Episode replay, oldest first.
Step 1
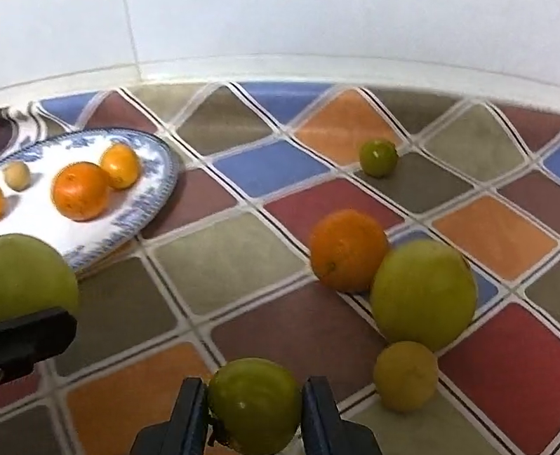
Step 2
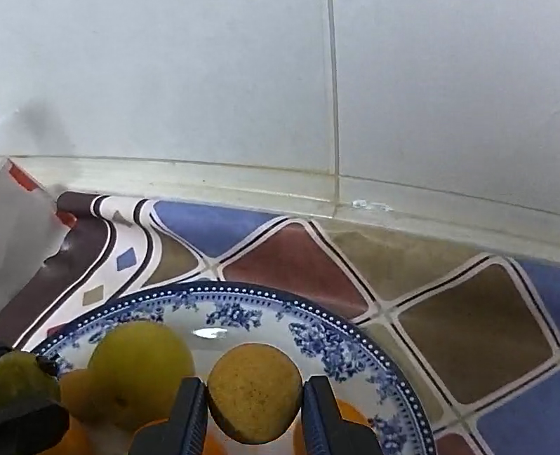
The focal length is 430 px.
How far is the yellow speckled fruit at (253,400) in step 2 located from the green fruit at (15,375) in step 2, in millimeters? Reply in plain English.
The segment joining the yellow speckled fruit at (253,400) in step 2 and the green fruit at (15,375) in step 2 has a length of 83 mm.
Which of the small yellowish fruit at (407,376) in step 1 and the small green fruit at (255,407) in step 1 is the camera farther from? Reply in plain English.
Out of the small yellowish fruit at (407,376) in step 1 and the small green fruit at (255,407) in step 1, the one further from the camera is the small yellowish fruit.
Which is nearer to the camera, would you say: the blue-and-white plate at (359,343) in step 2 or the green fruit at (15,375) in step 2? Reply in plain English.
Comparing the blue-and-white plate at (359,343) in step 2 and the green fruit at (15,375) in step 2, the smaller distance from the camera belongs to the green fruit.
